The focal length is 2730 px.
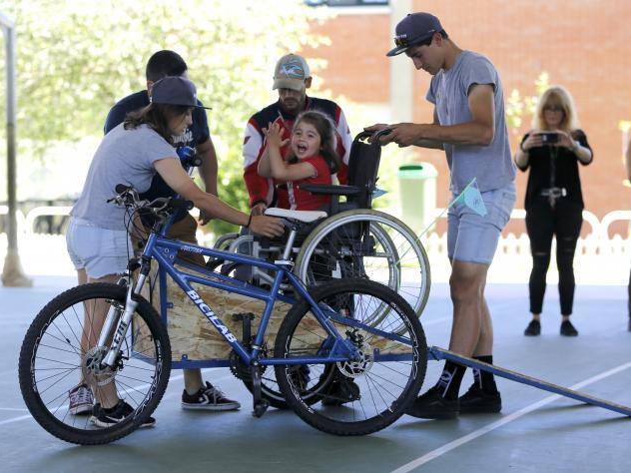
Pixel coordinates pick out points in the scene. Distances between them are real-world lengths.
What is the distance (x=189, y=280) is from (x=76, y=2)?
38800mm

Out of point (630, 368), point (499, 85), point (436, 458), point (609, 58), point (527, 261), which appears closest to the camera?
point (436, 458)

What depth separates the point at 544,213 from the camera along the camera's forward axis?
2292 centimetres

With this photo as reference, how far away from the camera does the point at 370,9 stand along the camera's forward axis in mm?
62593

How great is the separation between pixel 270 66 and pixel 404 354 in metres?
39.5

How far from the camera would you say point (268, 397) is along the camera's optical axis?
14.9 metres

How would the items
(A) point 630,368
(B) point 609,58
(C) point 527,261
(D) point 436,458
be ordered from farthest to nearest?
(B) point 609,58 > (C) point 527,261 > (A) point 630,368 > (D) point 436,458

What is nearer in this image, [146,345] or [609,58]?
[146,345]

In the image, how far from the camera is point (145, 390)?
15.6 metres

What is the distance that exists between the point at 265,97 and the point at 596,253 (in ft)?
25.0

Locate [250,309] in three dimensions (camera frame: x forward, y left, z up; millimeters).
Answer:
(13547, 325, -364)

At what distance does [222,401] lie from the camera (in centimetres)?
1534

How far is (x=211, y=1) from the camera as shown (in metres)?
51.1

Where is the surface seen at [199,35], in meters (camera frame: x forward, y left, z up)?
(52.44, 2.23, 3.86)

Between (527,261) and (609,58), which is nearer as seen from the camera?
(527,261)

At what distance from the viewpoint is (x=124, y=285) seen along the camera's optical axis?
13.1 metres

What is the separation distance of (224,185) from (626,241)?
7137 mm

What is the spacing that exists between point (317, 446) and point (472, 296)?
2003 millimetres

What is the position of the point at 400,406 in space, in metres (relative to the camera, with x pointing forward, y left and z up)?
(13.61, -0.43, -0.85)

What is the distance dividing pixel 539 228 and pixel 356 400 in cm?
820

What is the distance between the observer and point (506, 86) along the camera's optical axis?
6140 centimetres

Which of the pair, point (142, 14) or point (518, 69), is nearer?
point (142, 14)

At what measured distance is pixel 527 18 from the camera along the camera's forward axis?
61.2m
